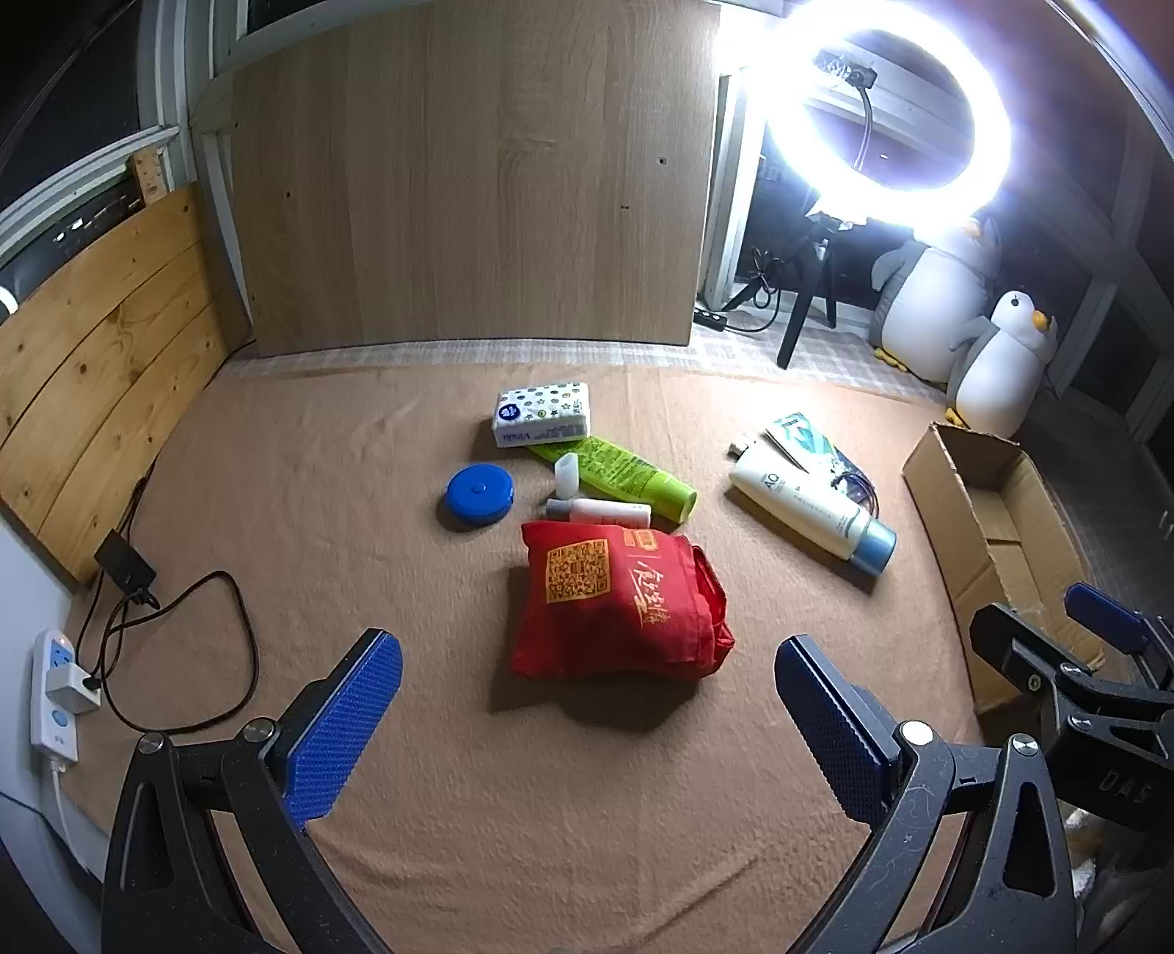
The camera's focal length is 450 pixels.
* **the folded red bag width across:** 11.5 centimetres
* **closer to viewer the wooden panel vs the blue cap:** The blue cap
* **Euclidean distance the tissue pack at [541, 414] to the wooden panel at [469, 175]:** 27.5 centimetres
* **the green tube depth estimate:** 34.0 centimetres
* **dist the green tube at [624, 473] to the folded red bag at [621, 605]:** 13.0 centimetres
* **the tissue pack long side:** 7.6 centimetres
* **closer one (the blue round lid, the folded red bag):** The folded red bag
